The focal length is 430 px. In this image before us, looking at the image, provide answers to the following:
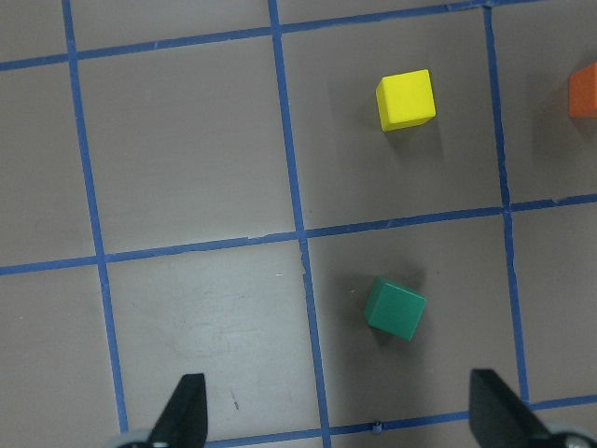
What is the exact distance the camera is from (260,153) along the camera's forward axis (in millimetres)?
498

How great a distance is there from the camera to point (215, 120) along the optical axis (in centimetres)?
49.7

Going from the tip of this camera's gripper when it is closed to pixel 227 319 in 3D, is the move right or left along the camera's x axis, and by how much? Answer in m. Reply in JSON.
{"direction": "left", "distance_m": 0.099}

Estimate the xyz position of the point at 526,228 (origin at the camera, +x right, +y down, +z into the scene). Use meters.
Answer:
(0.261, 0.003, 0.500)

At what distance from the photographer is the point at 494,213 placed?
1.639ft

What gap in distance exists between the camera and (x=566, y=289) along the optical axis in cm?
50.3

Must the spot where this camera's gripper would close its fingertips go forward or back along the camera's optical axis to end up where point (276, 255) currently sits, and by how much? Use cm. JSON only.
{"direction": "forward", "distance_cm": 34.2}

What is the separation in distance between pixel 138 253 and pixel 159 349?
0.115m

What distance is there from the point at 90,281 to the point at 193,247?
5.00 inches

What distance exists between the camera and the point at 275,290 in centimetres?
50.5

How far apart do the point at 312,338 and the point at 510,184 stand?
0.291 meters

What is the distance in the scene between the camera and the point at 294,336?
0.507m

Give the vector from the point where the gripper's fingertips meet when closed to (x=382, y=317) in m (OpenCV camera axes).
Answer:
(0.074, 0.039, 0.295)

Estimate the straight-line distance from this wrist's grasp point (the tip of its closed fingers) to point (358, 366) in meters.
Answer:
0.368

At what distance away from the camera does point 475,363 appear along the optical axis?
0.507m

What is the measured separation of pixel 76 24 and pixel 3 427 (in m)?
0.481

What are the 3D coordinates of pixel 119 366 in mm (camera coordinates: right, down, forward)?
(-213, 166, 509)

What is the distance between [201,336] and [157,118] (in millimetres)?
258

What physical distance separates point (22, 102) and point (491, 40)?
542mm

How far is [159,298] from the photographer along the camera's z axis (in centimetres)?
50.6

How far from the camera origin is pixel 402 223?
50.0 centimetres

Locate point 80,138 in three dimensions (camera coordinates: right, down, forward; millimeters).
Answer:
(-254, -101, 499)
